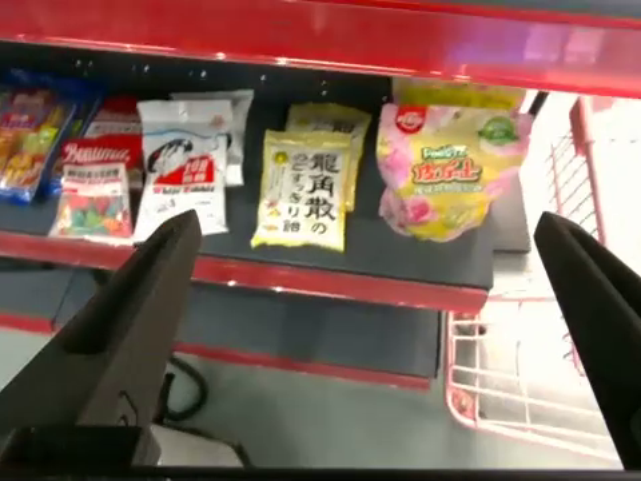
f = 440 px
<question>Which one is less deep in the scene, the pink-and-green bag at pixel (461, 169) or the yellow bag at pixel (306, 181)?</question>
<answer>The pink-and-green bag</answer>
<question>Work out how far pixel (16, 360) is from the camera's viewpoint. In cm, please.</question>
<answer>106.9 centimeters</answer>
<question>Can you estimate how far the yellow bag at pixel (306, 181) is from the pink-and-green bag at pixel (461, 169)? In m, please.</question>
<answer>0.237 meters</answer>
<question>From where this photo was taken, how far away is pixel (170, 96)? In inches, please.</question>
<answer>29.7 inches</answer>
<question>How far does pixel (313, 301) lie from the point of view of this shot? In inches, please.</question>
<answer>40.6 inches</answer>
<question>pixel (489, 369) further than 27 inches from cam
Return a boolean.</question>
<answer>True</answer>
